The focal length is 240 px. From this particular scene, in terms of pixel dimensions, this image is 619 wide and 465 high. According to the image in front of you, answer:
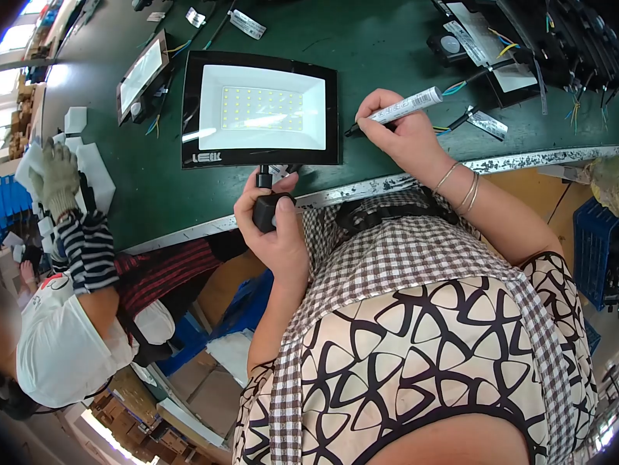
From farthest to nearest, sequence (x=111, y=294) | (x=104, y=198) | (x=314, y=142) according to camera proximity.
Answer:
(x=104, y=198)
(x=111, y=294)
(x=314, y=142)

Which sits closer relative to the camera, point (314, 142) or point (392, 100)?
point (392, 100)

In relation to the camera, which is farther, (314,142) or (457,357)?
(314,142)

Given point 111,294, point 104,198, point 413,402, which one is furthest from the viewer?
point 104,198

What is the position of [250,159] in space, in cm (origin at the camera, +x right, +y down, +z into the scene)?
(-6.3, -7.8, 24.1)

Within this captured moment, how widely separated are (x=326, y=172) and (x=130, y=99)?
428 millimetres

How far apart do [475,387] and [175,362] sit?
1692mm

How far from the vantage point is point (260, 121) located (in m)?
0.240

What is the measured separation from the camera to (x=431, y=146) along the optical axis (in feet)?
0.689

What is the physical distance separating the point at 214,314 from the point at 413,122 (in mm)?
1596

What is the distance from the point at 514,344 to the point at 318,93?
0.321 meters

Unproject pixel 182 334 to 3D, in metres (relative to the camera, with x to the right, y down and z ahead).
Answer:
(-0.872, 0.697, 1.356)

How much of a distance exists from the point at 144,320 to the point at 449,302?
57.2 cm

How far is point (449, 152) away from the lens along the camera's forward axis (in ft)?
0.862

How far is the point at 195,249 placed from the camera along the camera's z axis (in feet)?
2.092

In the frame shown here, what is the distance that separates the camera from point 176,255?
557 mm

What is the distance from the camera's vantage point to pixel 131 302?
40.0 centimetres

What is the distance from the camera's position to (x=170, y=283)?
0.507m

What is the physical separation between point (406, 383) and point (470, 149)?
29.4 centimetres

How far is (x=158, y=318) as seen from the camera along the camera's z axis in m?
0.450

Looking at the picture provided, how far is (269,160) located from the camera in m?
0.253

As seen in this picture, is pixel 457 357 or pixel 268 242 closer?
pixel 457 357

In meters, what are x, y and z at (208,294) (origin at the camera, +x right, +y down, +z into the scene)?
(-0.668, 0.409, 1.440)
